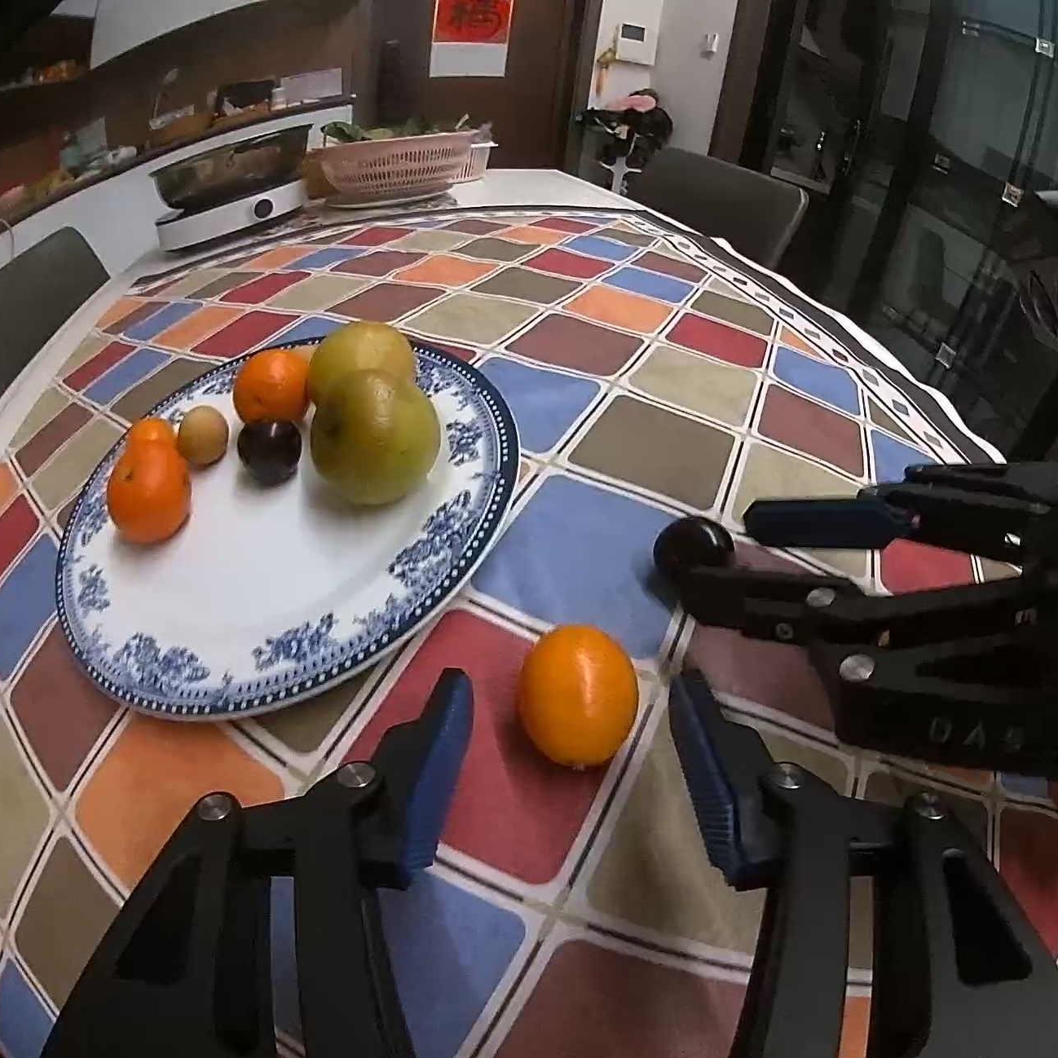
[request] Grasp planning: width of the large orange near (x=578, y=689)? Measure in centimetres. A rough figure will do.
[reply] I'd say 3 cm.
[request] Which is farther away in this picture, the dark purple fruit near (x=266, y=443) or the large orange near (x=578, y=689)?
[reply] Looks like the dark purple fruit.
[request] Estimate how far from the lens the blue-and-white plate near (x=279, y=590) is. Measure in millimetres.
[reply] Roughly 151 mm from the viewpoint.
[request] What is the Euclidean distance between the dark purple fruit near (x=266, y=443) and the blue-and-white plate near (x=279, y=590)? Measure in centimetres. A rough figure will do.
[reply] My estimate is 6 cm.
